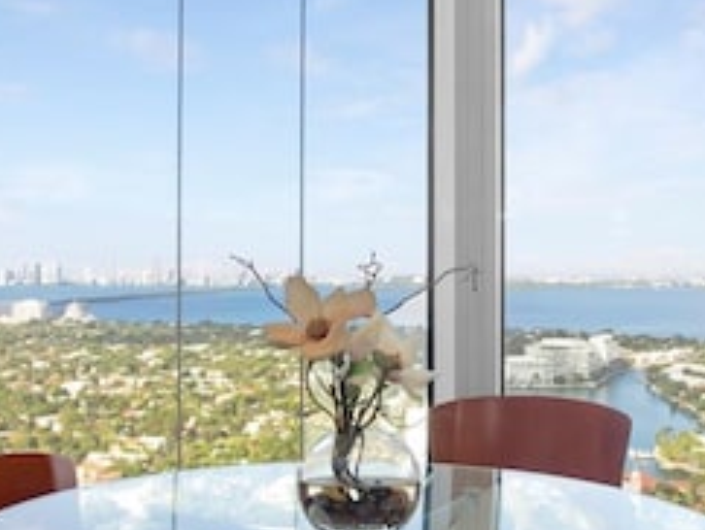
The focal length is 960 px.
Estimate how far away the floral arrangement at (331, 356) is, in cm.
140.9
